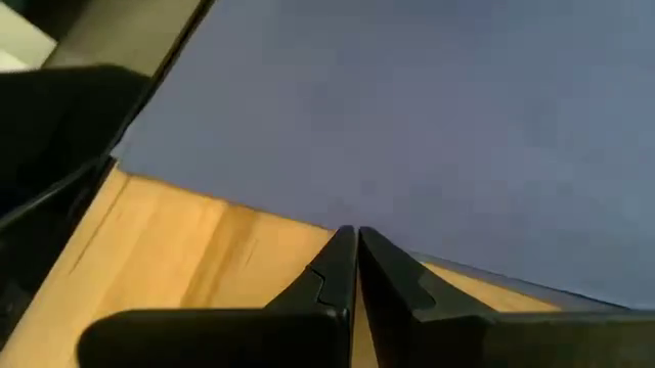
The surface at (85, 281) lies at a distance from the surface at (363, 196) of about 14.3 centimeters.
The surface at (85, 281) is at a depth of 15.9 centimeters.
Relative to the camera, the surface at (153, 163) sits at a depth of 17.5 centimeters.
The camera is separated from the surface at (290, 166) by 13.6 centimeters.
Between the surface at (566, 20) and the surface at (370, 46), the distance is 7.1 centimeters.
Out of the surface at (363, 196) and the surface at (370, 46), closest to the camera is the surface at (363, 196).
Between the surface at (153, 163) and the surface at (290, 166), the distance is 8.7 centimeters.
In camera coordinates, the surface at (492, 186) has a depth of 10.1 centimeters.
